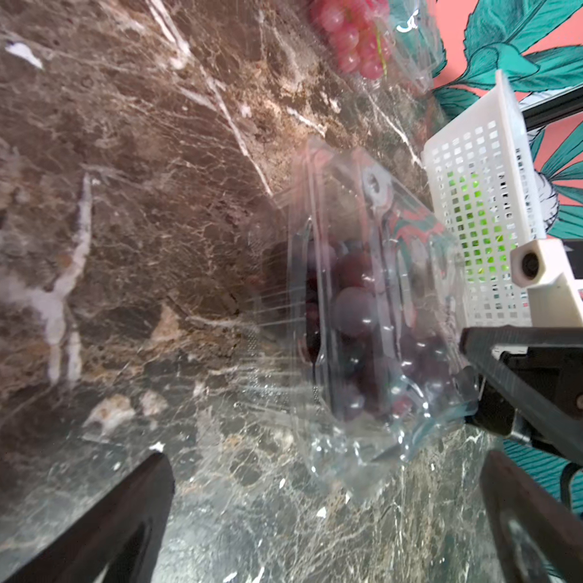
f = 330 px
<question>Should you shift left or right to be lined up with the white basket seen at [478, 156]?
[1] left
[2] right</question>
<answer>2</answer>
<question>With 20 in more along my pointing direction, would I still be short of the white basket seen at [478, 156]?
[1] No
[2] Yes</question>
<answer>1</answer>
